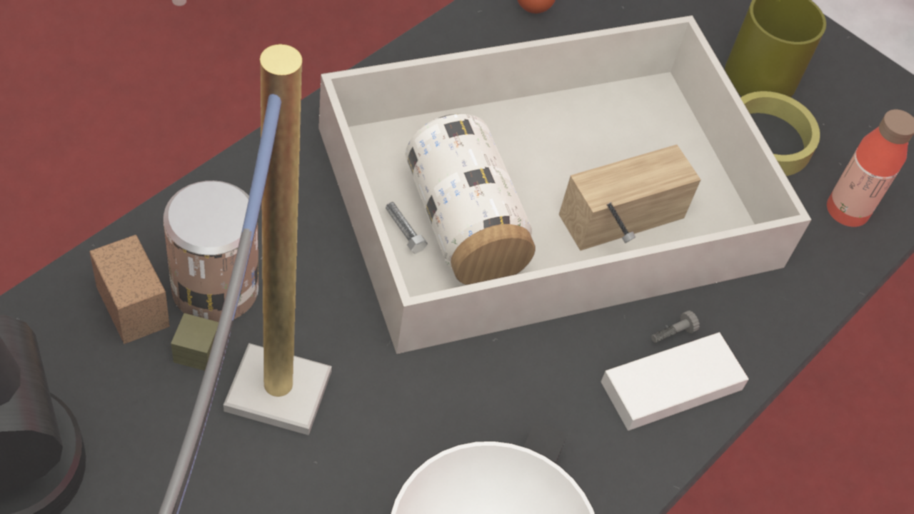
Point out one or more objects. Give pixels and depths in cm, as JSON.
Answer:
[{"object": "bottle", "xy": [872, 170], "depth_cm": 117.6}, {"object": "jar", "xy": [470, 199], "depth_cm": 110.1}]

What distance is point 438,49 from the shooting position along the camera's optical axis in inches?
51.67

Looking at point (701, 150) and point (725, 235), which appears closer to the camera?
point (725, 235)

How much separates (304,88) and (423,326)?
147.7 centimetres

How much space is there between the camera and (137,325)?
1.06 metres

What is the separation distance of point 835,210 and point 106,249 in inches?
26.75

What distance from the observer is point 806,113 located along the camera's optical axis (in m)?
1.29

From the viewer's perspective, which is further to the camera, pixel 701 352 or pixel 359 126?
pixel 359 126

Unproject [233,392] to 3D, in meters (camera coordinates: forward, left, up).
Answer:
(1.042, 0.181, -0.111)

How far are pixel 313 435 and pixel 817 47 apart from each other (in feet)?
2.33

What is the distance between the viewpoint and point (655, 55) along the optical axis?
129.8cm

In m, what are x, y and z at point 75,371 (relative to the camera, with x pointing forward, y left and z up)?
(1.053, 0.313, -0.094)

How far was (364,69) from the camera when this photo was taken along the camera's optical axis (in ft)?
3.88

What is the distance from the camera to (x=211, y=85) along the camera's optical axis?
96.62 inches

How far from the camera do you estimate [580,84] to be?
1297mm

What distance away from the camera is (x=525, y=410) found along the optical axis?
1081 millimetres

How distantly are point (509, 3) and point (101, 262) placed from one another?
0.54 meters
